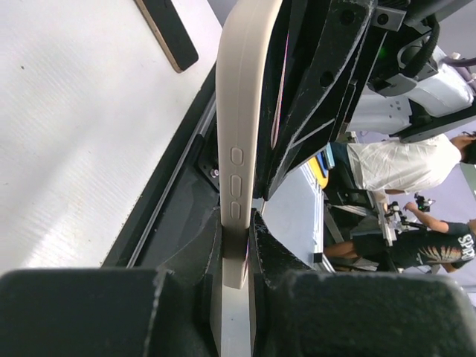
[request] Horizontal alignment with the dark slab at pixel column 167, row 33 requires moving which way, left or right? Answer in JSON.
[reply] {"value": "left"}
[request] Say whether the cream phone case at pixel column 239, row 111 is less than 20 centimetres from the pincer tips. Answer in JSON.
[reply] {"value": true}
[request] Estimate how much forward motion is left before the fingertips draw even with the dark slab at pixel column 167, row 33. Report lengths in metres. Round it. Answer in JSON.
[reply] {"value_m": 0.36}
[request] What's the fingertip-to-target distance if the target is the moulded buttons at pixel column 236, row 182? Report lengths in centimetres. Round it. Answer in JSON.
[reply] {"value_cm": 5}
